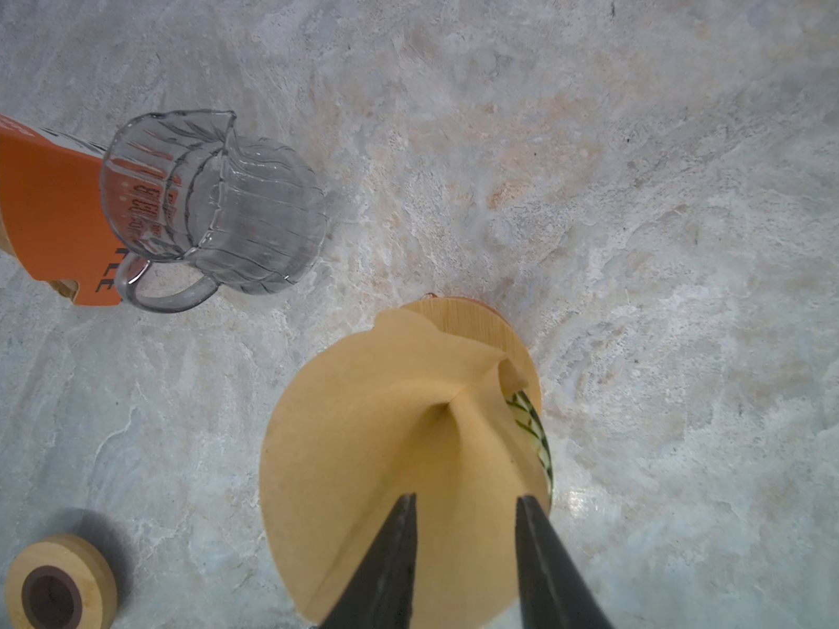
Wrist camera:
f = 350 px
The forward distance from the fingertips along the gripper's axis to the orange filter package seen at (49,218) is 163 millimeters.
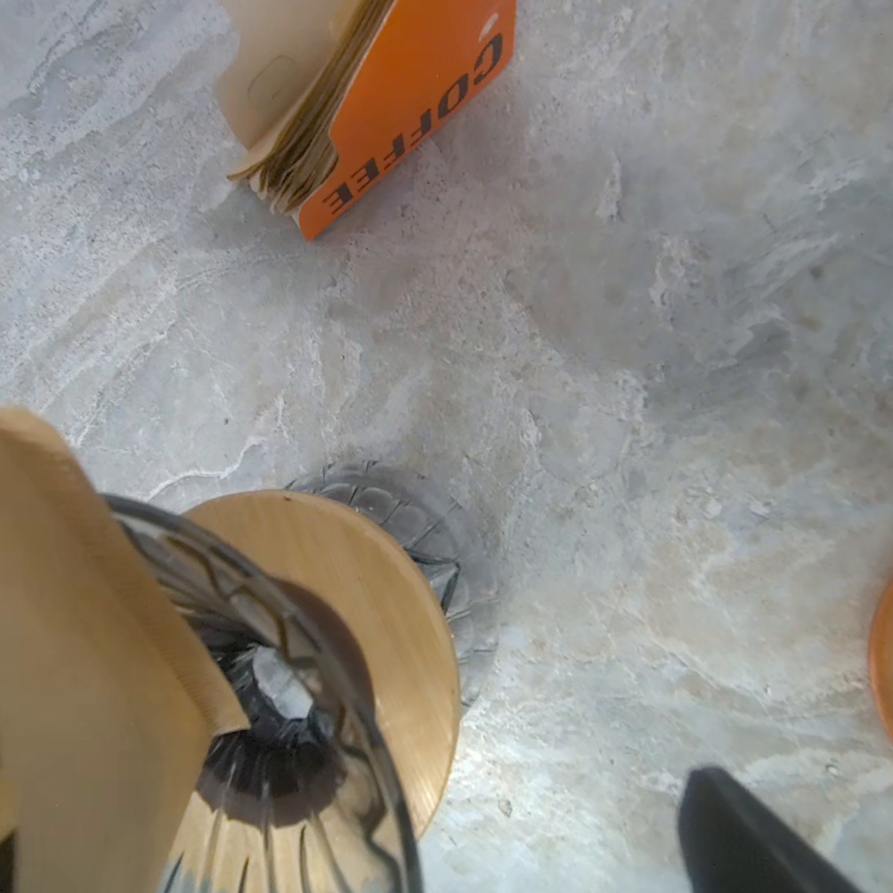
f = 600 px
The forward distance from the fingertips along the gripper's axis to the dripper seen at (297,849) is 31 millimeters.
